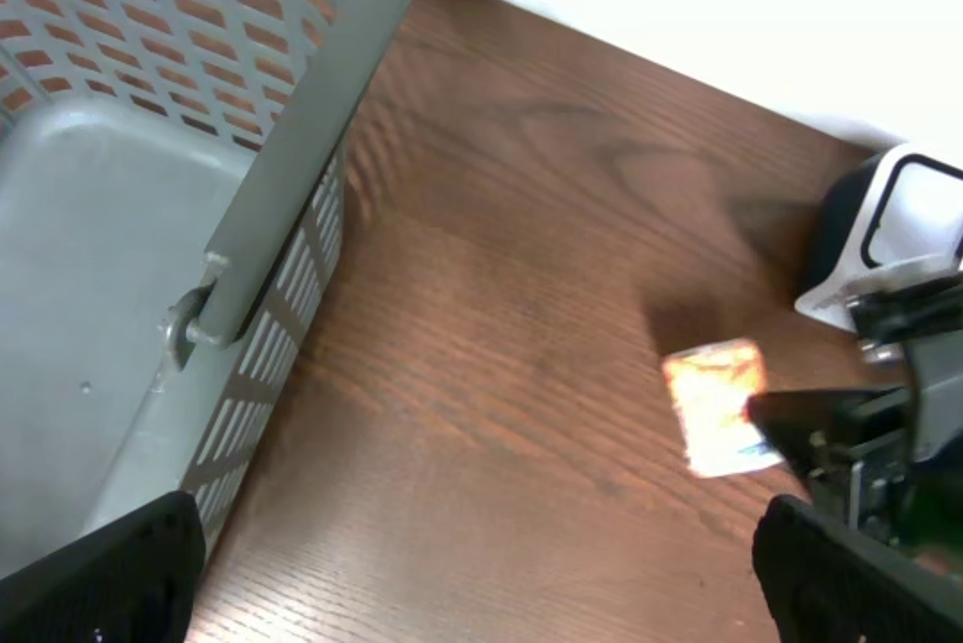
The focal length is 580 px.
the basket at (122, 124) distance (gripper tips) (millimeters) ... 435
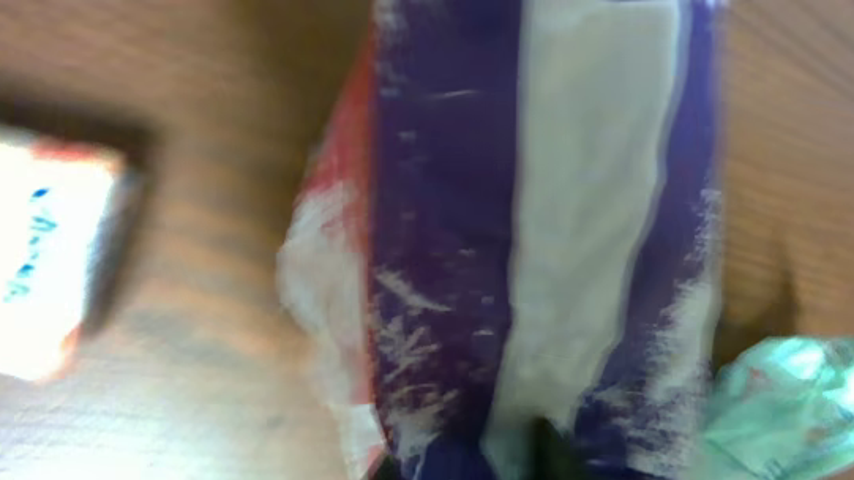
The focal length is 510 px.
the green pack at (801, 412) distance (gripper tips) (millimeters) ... 173
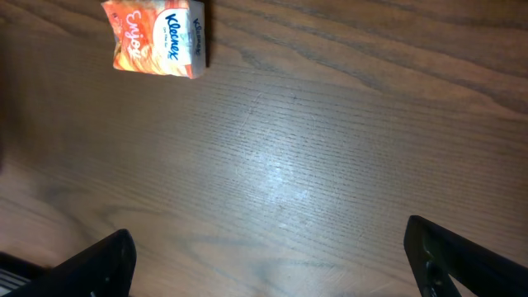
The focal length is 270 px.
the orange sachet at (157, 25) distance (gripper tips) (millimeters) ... 163
